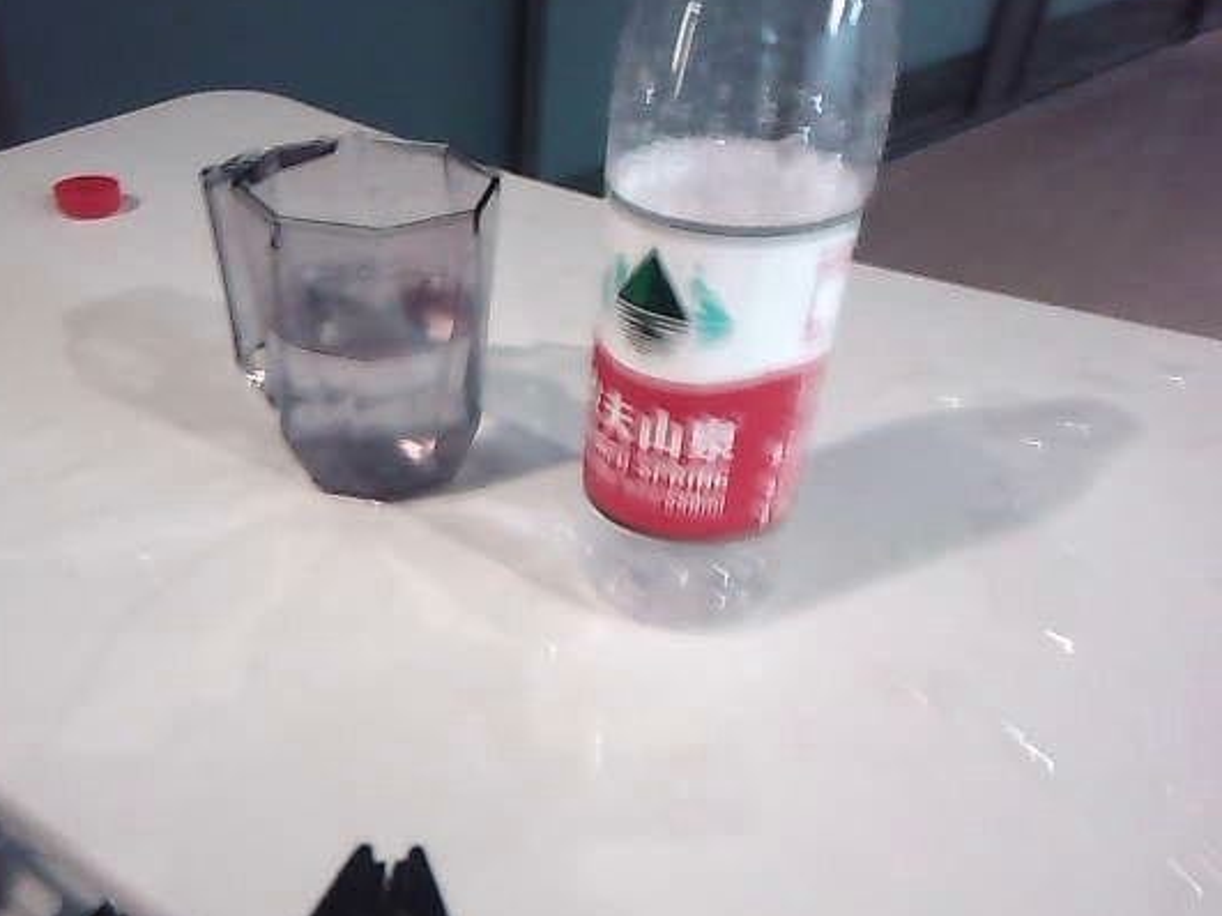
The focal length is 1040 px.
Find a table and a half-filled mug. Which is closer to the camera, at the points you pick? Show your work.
Table: at (854, 808), depth ≈ 26.4 cm
Half-filled mug: at (367, 314), depth ≈ 31.0 cm
Depths: 26.4 < 31.0
Closer: table
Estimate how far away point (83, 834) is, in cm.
25.4
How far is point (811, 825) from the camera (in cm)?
26.0
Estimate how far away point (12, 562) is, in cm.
33.2
